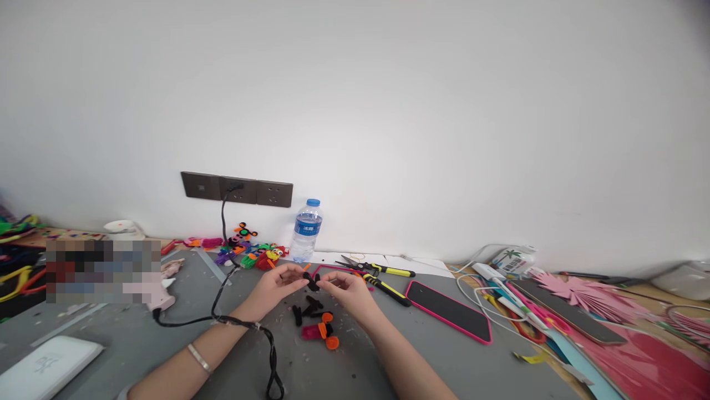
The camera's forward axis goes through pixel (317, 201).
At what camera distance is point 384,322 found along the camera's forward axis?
25.8cm

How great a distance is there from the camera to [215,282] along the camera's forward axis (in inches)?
14.93

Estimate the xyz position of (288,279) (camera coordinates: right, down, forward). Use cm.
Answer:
(-6.0, 21.6, 35.9)

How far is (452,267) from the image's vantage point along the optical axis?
0.516 meters

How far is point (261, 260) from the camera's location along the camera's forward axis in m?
0.414

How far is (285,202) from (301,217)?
0.217 feet

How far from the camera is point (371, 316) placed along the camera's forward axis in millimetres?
260

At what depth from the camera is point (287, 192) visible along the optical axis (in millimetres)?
414

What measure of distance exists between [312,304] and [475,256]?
20.85 inches

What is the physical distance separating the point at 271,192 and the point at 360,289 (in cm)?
31.3

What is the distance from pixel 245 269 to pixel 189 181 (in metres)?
0.305

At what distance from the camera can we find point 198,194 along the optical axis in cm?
41.9

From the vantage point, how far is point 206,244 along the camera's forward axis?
1.504 ft

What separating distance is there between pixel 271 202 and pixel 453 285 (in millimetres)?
539

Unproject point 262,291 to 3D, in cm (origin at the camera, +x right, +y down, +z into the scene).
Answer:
(-9.5, 20.6, 29.9)

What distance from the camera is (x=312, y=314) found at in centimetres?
32.5

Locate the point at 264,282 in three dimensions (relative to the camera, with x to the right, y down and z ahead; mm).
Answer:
(-95, 194, 312)
